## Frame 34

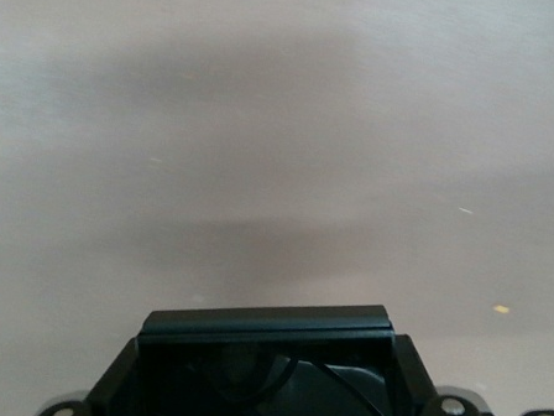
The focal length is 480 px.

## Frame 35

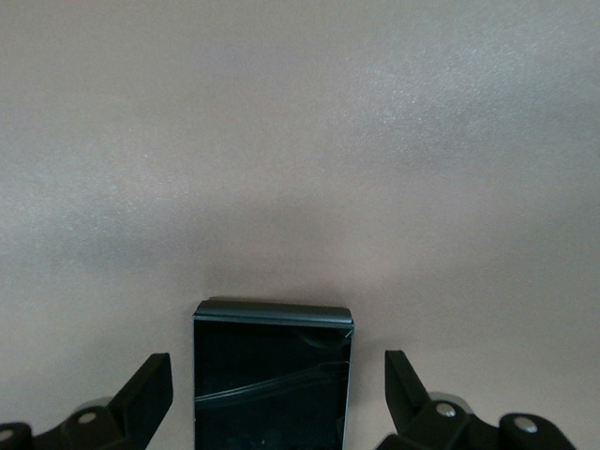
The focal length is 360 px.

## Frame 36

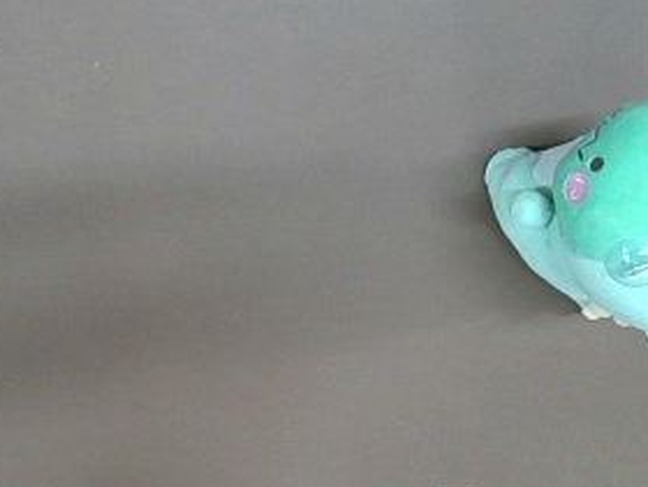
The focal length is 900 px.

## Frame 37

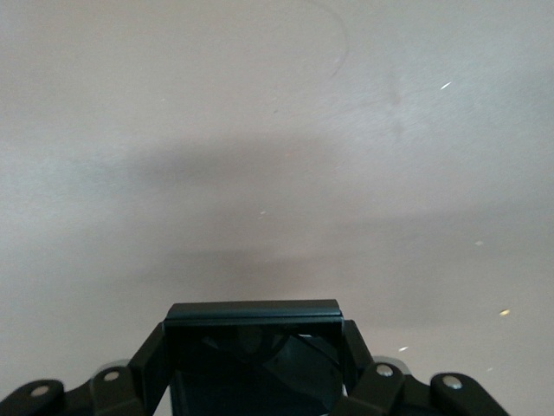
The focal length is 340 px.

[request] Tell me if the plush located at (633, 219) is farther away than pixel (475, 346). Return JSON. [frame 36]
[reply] {"estimate": false}
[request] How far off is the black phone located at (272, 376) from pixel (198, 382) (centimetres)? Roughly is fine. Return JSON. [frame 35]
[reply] {"estimate_cm": 3}
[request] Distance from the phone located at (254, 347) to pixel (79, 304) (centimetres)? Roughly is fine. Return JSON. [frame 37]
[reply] {"estimate_cm": 22}
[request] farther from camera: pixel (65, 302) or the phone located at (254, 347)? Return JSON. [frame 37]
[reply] {"estimate": "pixel (65, 302)"}
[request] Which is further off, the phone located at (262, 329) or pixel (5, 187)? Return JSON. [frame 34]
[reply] {"estimate": "pixel (5, 187)"}
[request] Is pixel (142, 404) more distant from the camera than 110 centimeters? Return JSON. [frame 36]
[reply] {"estimate": false}
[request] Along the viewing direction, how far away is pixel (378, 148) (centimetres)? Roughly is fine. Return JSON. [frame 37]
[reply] {"estimate_cm": 24}
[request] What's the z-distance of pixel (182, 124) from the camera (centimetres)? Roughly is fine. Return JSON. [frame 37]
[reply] {"estimate_cm": 25}
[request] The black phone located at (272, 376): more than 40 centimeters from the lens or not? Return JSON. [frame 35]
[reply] {"estimate": false}
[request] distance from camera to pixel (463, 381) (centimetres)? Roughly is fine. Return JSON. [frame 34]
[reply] {"estimate_cm": 28}
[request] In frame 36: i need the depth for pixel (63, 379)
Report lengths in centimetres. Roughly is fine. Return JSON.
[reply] {"estimate_cm": 65}
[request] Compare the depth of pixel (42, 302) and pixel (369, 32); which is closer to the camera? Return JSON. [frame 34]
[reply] {"estimate": "pixel (369, 32)"}
